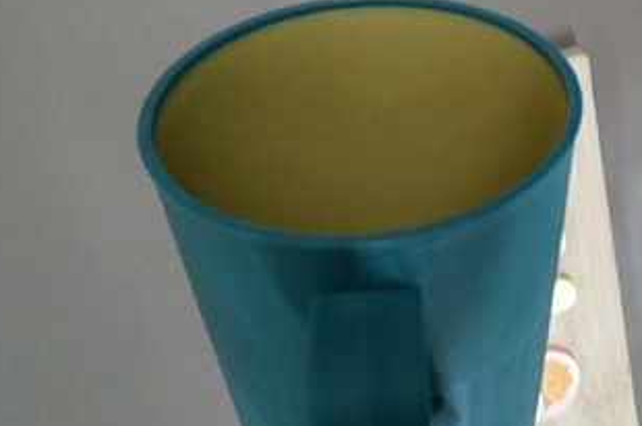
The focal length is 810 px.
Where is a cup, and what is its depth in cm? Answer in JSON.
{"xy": [357, 156], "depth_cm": 19.8}
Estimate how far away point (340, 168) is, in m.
0.200
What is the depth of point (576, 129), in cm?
14.1
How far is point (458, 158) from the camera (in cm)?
19.2
